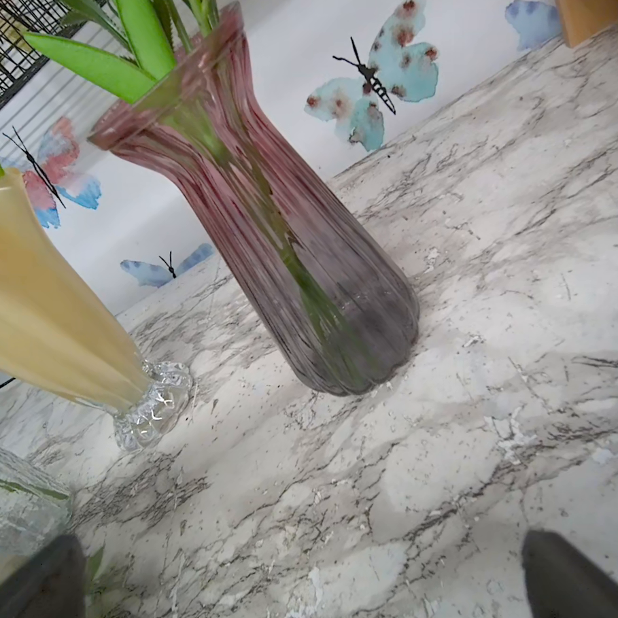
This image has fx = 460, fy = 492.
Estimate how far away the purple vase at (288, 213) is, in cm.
25.5
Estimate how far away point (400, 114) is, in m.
0.515
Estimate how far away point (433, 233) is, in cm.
37.4
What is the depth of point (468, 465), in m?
0.241
